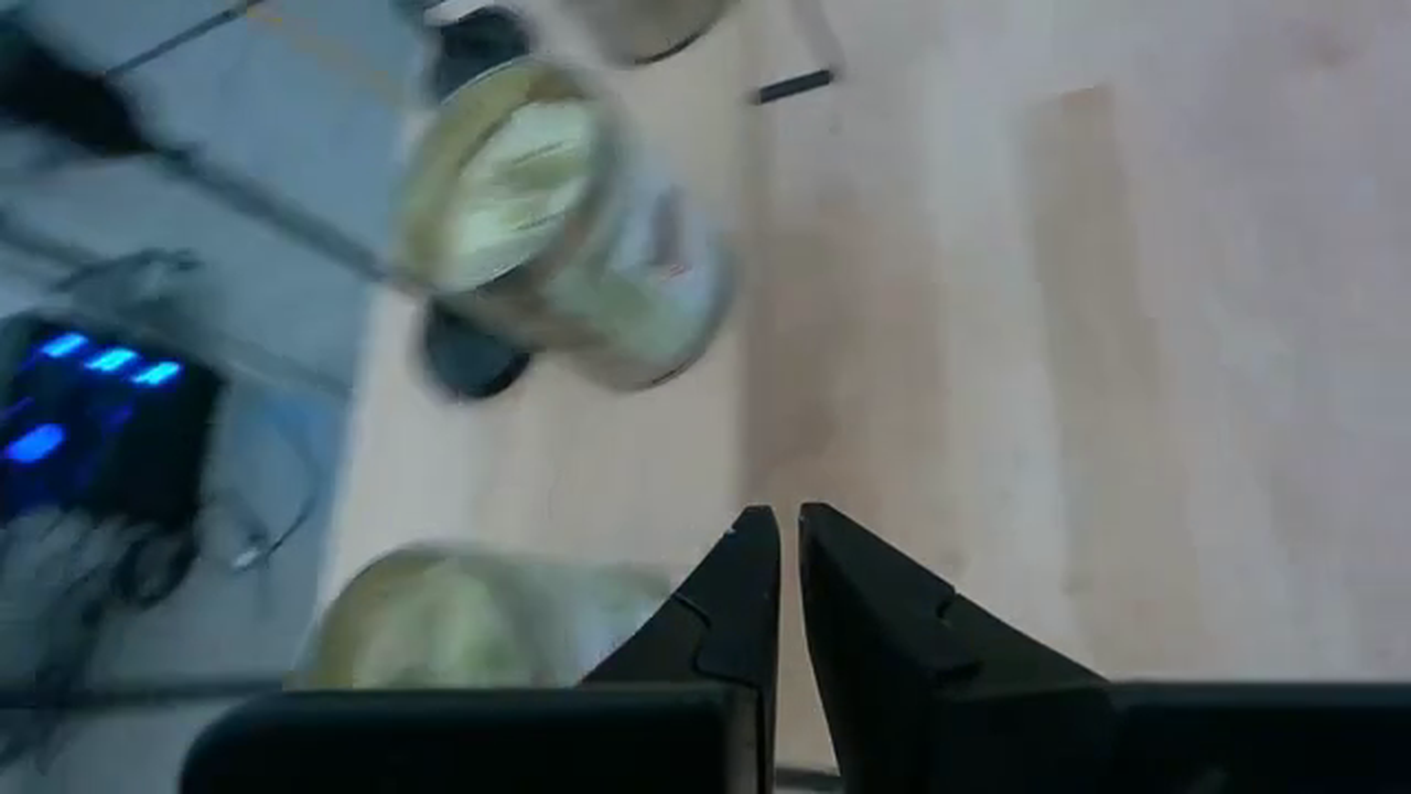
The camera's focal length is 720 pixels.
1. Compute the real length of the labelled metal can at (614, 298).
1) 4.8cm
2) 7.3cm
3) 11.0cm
3)
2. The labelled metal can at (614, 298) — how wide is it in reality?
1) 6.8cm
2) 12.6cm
1)
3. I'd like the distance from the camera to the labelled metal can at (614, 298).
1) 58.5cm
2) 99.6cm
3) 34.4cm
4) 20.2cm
4)
